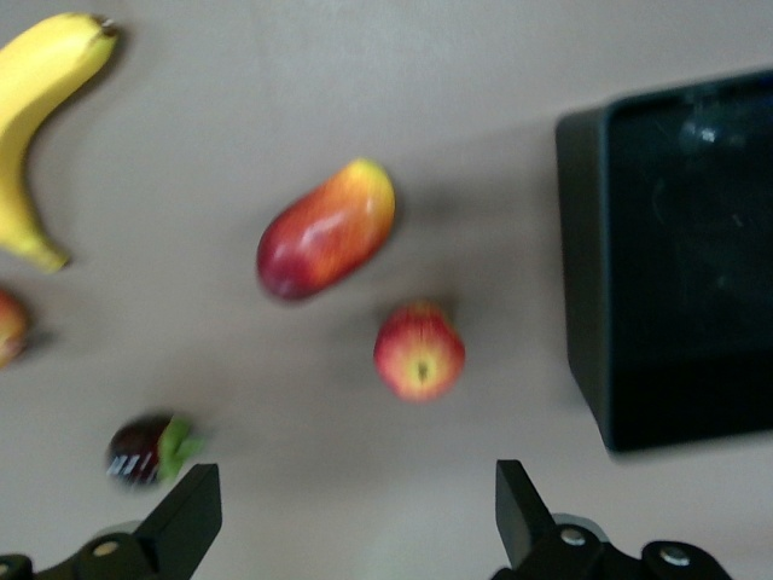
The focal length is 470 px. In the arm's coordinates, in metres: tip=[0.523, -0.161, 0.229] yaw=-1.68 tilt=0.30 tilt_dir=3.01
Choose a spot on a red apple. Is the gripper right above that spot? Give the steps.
Red apple: pixel (15, 320)
Where the gripper would land: (378, 265)
Error right in the picture ~ -0.288 m
Error up in the picture ~ -0.031 m
Picture right, in the arm's axes = (cos(yaw), sin(yaw)) = (cos(-1.68), sin(-1.68)) = (-0.109, -0.994)
Picture up, in the arm's axes = (-sin(yaw), cos(yaw)) = (0.994, -0.109)
Move = error right * picture right + error up * picture up = -0.288 * (-0.109, -0.994) + (-0.031) * (0.994, -0.109) = (0.001, 0.290) m
New position = tip + move = (0.523, -0.161) + (0.001, 0.290) = (0.524, 0.129) m
Distance to move = sqrt(0.001**2 + 0.290**2) = 0.290 m
Lined up (within 0.02 m)? 0.290 >= 0.02, so no
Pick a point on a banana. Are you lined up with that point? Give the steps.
Banana: pixel (63, 51)
Where the gripper would land: (378, 265)
Error right in the picture ~ -0.193 m
Error up in the picture ~ 0.156 m
Picture right, in the arm's axes = (cos(yaw), sin(yaw)) = (cos(-1.68), sin(-1.68)) = (-0.109, -0.994)
Picture up, in the arm's axes = (-sin(yaw), cos(yaw)) = (0.994, -0.109)
Move = error right * picture right + error up * picture up = -0.193 * (-0.109, -0.994) + 0.156 * (0.994, -0.109) = (0.176, 0.175) m
New position = tip + move = (0.523, -0.161) + (0.176, 0.175) = (0.699, 0.014) m
Distance to move = sqrt(0.176**2 + 0.175**2) = 0.248 m
Lined up (within 0.02 m)? 0.248 >= 0.02, so no
